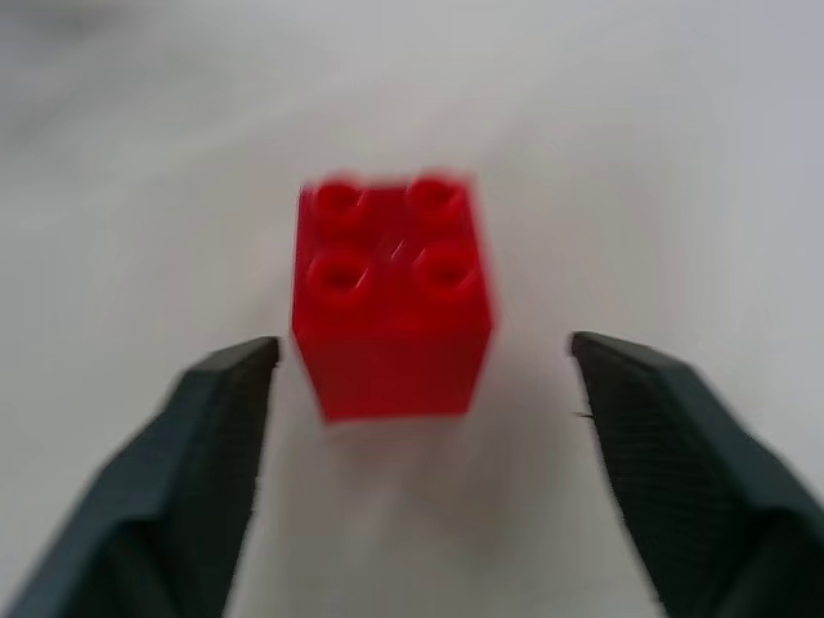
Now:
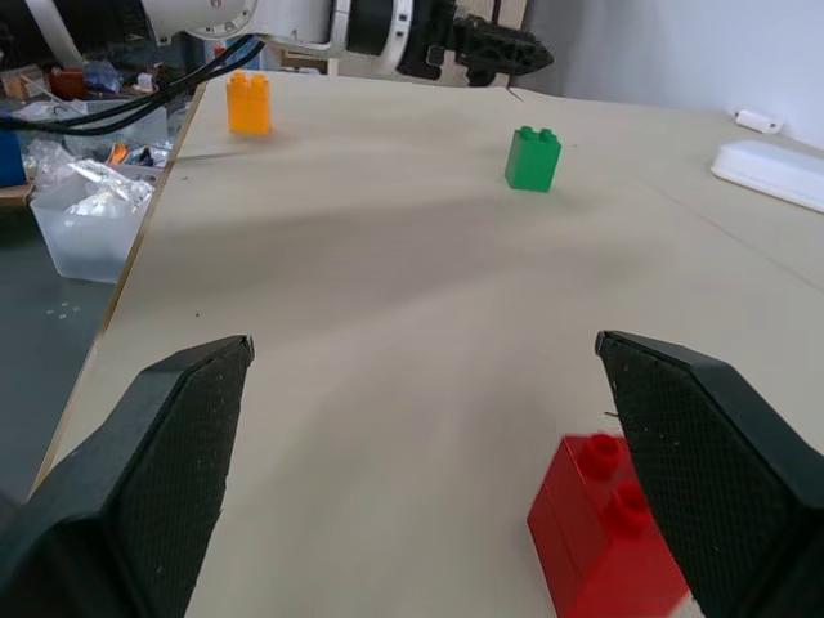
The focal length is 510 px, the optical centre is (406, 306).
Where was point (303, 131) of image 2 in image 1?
out of view
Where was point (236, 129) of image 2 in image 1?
out of view
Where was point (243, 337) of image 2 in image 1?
on the gripper
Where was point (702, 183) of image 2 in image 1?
out of view
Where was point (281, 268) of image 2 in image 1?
[129, 39]
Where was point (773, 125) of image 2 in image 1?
out of view
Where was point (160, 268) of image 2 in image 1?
out of view
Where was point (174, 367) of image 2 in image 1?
on the gripper
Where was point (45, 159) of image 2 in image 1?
out of view
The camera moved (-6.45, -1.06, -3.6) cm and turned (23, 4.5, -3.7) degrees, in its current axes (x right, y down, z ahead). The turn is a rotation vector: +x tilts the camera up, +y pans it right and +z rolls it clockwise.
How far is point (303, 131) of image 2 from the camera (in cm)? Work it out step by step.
In image 1: out of view, so can't triangulate
Depth by eye ≈ 47.0 cm
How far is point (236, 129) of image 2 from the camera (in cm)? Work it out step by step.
In image 1: out of view, so can't triangulate
Depth by eye ≈ 43.6 cm
